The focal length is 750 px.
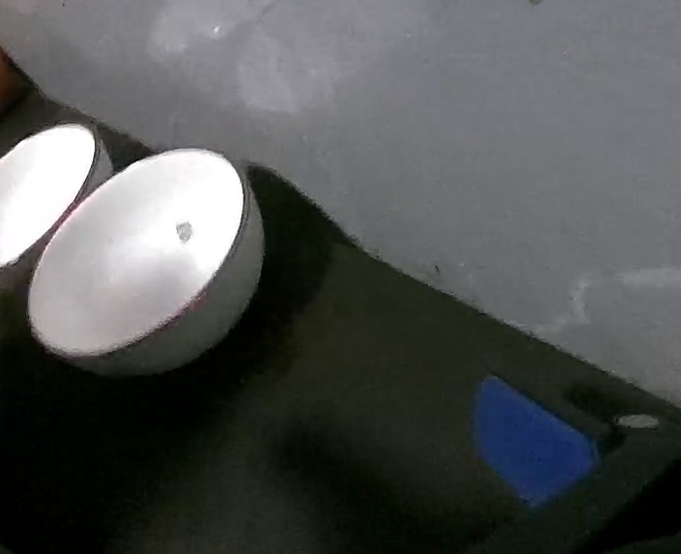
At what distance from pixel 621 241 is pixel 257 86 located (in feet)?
0.373

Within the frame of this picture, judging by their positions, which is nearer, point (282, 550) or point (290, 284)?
point (282, 550)

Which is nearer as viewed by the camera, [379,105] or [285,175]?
[379,105]

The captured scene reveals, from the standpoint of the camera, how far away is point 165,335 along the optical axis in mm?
210

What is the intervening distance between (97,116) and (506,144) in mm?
301

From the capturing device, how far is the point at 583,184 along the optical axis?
13.4 centimetres

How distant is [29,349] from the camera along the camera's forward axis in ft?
0.940

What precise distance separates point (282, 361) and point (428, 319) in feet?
0.156

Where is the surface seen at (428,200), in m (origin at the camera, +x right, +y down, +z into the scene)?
(0.023, -0.019, 0.189)

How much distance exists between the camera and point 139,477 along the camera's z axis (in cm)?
22.4

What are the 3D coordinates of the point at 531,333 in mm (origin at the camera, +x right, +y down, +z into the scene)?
(53, 16, 201)

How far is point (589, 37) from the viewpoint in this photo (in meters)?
0.102

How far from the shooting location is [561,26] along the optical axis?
105mm

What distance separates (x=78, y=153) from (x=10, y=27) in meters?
0.133

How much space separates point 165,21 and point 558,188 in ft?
0.433

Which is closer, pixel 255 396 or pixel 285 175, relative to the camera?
pixel 255 396

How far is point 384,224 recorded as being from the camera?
221mm

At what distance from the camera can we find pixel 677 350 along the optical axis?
15.5 centimetres

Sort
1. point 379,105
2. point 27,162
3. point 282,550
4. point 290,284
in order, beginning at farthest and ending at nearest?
point 27,162 > point 290,284 > point 282,550 > point 379,105

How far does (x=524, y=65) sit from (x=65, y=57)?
281 mm

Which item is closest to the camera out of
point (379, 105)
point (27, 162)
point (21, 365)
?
point (379, 105)

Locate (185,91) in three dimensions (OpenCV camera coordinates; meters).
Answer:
(-0.054, -0.064, 0.251)

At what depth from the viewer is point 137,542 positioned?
209mm
